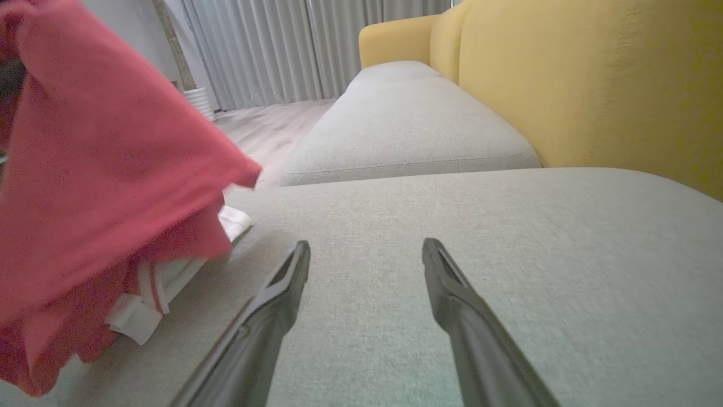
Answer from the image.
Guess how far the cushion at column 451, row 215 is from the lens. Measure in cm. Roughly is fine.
approx. 28 cm

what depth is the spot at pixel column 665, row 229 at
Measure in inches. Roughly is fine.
approx. 9 in

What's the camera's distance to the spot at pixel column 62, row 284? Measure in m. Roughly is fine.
approx. 0.14 m

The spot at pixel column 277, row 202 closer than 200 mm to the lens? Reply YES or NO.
NO

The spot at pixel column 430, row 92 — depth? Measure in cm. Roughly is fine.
approx. 95 cm

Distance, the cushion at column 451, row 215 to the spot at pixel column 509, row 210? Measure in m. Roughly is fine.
approx. 0.06 m

